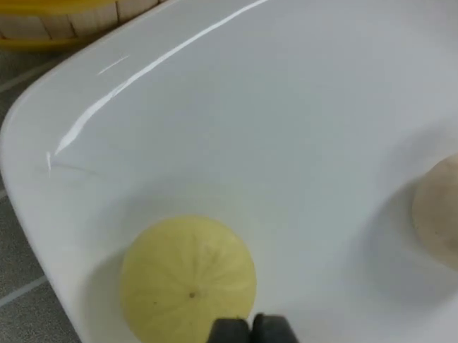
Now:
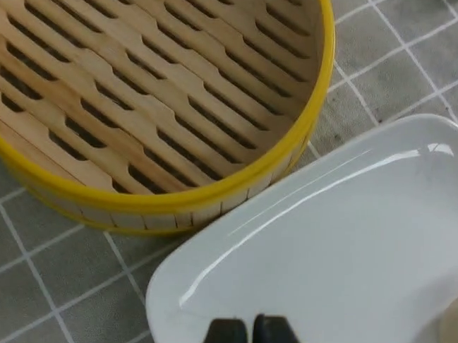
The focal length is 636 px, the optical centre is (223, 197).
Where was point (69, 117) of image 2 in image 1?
out of view
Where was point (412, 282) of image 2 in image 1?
[384, 135]
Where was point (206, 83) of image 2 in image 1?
out of view
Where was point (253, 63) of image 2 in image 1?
out of view
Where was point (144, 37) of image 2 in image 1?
out of view
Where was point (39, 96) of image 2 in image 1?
out of view
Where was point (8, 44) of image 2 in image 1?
out of view
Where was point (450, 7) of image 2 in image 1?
out of view
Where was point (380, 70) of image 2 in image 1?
out of view
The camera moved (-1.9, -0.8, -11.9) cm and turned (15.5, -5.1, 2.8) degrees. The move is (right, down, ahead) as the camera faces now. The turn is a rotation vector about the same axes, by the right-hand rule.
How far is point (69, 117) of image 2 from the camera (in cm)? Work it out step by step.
Match in image 1: out of view, so can't triangulate
Depth: about 39.6 cm
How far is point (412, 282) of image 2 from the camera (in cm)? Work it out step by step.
Match in image 1: (384, 135)
Lens distortion: small
Without the rotation = (384, 135) rotated by (-15.5, 5.1, -2.8) degrees = (449, 299)
Shift in x = 449 - 412 = 37 px
Pixels from centre = 449 - 223 = 226 px
Depth = (focal length * move right - pixels from centre * move ahead) / shift = (636 * (-1.9) - 226 * (-11.9)) / 37 = (-1208.4 - (-2689.4)) / 37 = 1481 / 37 = 40.0 cm
